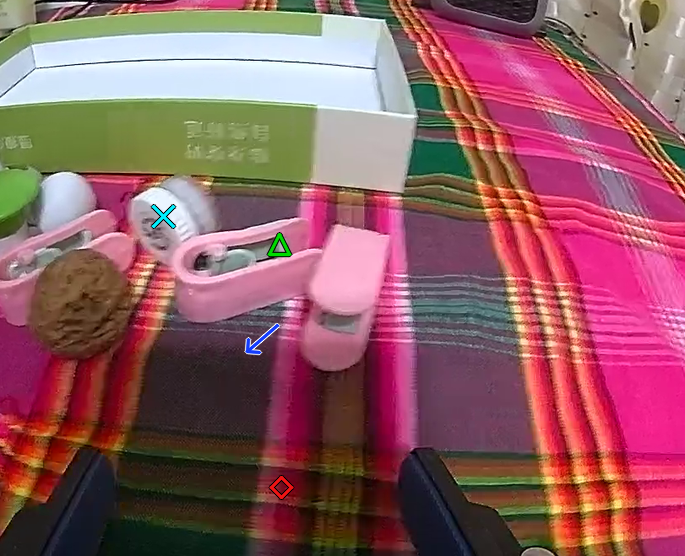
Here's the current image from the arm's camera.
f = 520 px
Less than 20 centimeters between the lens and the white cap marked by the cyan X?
yes

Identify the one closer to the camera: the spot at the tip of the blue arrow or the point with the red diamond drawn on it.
the point with the red diamond drawn on it

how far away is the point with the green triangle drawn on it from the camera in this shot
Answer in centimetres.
16.4 centimeters

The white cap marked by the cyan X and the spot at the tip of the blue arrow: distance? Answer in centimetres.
5.0 centimeters

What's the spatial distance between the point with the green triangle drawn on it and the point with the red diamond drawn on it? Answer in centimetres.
7.7 centimeters

